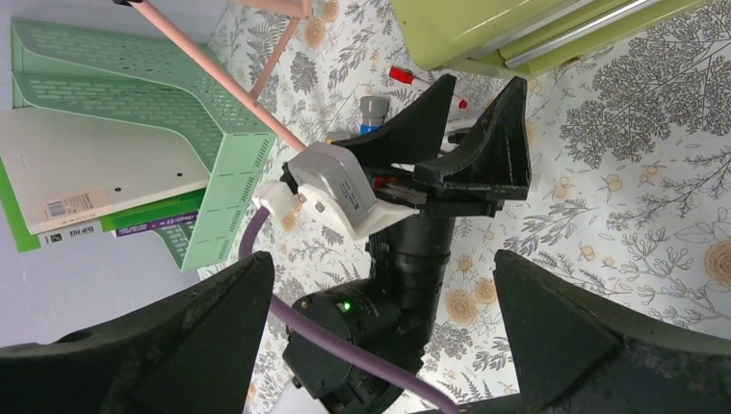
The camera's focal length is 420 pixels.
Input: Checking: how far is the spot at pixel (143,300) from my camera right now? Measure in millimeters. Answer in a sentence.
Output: The spot at pixel (143,300) sits about 931 millimetres away.
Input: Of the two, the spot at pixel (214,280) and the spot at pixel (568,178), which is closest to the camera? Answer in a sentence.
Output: The spot at pixel (214,280) is the nearer one.
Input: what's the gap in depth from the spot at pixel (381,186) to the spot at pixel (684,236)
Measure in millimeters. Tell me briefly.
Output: Estimated 55 millimetres.
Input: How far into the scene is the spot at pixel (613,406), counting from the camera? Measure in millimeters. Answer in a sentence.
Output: It's about 69 millimetres away.
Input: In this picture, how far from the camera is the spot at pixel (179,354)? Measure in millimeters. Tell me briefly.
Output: Around 84 millimetres.
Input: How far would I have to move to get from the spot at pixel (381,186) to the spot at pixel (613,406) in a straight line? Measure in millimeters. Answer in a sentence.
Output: My estimate is 209 millimetres.
